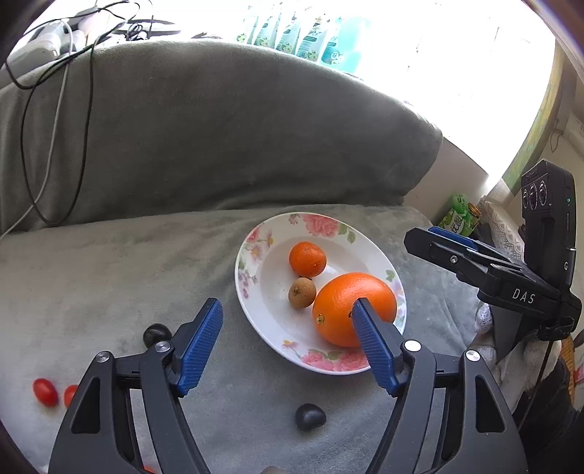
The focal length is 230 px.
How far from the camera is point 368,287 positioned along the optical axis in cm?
16.7

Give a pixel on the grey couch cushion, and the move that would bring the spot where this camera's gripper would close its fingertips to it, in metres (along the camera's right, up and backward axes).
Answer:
(110, 277), offset (-0.168, 0.001, -0.032)

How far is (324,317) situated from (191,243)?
0.500ft

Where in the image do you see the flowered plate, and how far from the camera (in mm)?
[252, 292], 181 mm

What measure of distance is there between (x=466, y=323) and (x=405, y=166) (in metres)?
0.305

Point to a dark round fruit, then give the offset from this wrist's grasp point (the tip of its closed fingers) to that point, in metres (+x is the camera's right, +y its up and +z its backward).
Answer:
[157,334], offset (-0.096, -0.034, -0.005)

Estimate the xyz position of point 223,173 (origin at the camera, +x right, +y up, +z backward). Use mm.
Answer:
(-77, 84, -256)

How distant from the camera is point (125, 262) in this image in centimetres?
17.8

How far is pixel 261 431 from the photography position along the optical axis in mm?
122

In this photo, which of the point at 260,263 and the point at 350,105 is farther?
the point at 350,105

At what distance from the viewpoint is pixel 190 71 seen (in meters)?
0.148

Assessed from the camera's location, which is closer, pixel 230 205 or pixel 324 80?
pixel 324 80

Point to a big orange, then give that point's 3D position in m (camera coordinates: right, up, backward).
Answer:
(342,301), at (0.041, -0.044, -0.160)

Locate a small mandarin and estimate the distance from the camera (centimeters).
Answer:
(307, 259), 21.2 centimeters

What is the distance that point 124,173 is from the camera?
0.192 metres

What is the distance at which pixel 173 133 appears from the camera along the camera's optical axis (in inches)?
7.47

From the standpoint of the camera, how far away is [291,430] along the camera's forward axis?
12.8 cm

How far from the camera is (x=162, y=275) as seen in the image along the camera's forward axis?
7.32 inches

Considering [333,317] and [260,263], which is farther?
[260,263]

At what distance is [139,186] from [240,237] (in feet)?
0.451

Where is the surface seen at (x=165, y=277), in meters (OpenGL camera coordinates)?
(-0.114, -0.033, -0.186)

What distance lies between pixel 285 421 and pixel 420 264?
0.996 feet
